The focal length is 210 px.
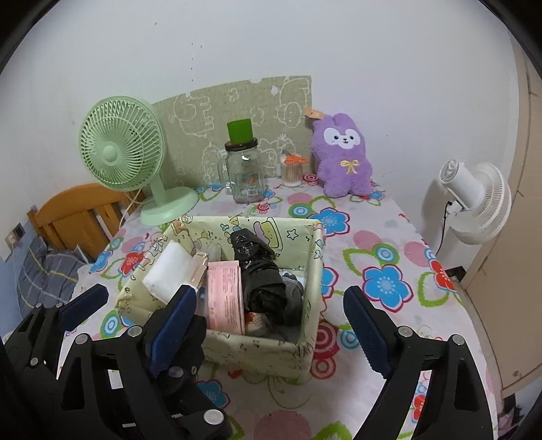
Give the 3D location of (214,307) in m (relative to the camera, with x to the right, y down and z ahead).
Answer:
(-0.056, 0.076, 0.196)

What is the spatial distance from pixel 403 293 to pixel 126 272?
470 millimetres

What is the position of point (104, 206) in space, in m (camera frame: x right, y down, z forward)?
(-0.597, -0.092, 0.578)

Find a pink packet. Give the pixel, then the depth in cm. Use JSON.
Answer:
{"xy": [225, 291], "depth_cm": 19.7}

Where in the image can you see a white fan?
(474, 203)

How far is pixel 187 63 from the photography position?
37.0 cm

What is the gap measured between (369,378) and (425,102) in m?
0.702

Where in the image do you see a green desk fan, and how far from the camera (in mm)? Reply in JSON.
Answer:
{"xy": [123, 159], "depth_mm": 307}

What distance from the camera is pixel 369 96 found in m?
0.426

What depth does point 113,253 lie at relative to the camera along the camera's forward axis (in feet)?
1.246

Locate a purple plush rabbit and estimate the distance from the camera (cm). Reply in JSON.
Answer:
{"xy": [342, 156], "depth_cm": 41.8}

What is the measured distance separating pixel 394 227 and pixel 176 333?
1.282ft

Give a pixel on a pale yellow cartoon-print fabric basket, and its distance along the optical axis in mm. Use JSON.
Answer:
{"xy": [305, 345], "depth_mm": 124}

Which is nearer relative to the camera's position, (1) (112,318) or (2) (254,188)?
(1) (112,318)

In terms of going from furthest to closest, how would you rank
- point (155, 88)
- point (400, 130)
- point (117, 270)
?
point (400, 130) > point (155, 88) > point (117, 270)

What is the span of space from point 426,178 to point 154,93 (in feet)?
2.929

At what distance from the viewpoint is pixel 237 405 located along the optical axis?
0.158 meters

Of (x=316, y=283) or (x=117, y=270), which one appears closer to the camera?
(x=316, y=283)

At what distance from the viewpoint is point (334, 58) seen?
36.7 cm

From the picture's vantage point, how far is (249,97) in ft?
1.452

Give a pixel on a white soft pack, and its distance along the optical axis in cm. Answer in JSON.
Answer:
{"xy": [171, 267], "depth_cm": 21.7}

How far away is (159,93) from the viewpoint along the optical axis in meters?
0.413

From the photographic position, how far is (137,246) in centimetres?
39.2
